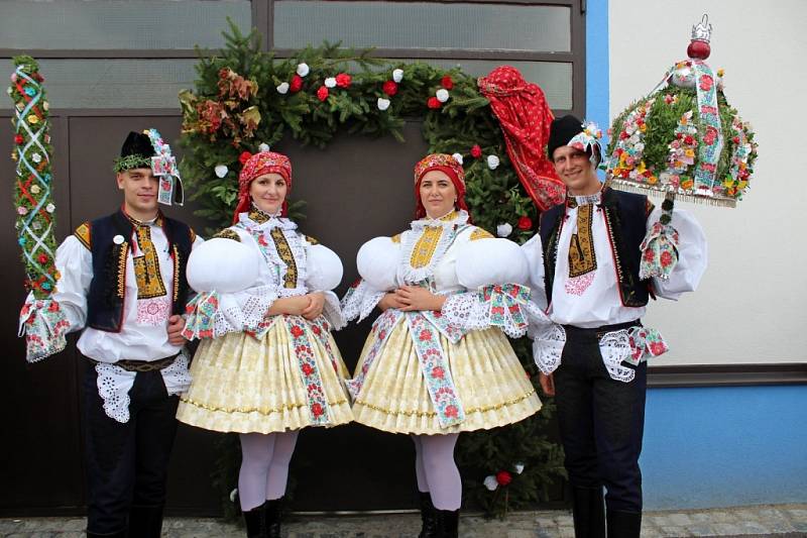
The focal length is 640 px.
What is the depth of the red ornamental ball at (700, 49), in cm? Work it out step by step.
Edge pixels: (686, 50), (710, 50)
Real size ≈ 9.0 cm
Size in pixels = 710 − 686 = 24 px
Distance = focal length × real size / size in pixels = 640 × 9.0 / 24 = 240.0 cm
